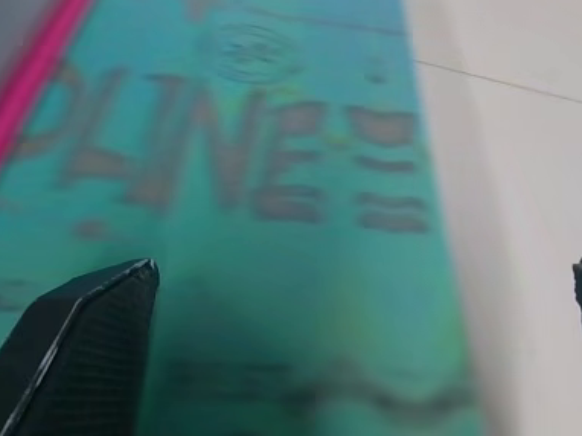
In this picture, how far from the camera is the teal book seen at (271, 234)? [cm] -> 12.1
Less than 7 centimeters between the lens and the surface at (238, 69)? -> no
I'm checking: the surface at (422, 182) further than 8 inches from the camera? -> no
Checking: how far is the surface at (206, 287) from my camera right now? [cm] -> 11.0
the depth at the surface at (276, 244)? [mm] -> 120
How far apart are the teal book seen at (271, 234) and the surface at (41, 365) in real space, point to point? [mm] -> 62
